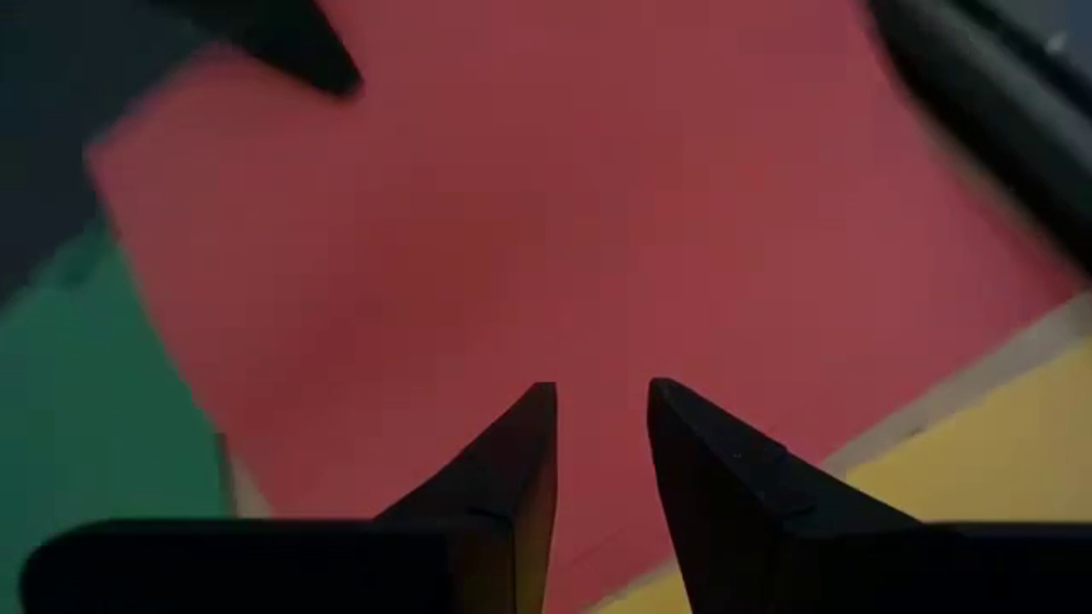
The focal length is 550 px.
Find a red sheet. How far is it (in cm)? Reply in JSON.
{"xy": [319, 229], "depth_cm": 21.8}
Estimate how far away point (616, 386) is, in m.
0.22
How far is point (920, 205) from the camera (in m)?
0.23
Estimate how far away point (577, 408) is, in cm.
21.5
